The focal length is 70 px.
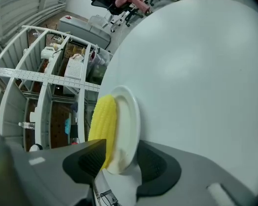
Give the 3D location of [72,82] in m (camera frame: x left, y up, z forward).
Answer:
(0.633, 0.234, 0.682)

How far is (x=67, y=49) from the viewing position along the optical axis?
886 millimetres

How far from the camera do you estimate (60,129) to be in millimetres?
874

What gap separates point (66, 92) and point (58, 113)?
0.381 meters

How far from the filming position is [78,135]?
2.061ft

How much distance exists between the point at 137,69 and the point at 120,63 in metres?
0.063

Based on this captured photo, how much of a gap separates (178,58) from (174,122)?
2.71 inches

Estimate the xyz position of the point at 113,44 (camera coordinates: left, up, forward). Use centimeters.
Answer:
(37.1, 148.5, 158.8)

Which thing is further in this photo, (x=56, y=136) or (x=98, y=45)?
(x=98, y=45)

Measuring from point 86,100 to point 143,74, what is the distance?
141.7 centimetres

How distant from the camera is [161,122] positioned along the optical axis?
77mm

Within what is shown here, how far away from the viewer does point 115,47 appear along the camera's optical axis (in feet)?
4.866

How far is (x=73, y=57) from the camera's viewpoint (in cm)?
83.9

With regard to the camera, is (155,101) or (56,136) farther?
(56,136)

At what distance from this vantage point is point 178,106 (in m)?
0.066

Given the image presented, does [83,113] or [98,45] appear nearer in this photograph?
[83,113]

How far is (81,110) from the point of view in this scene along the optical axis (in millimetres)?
696

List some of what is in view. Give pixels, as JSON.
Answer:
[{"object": "corn", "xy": [102, 120]}, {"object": "round white counter", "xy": [199, 78]}, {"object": "plate", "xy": [129, 124]}]
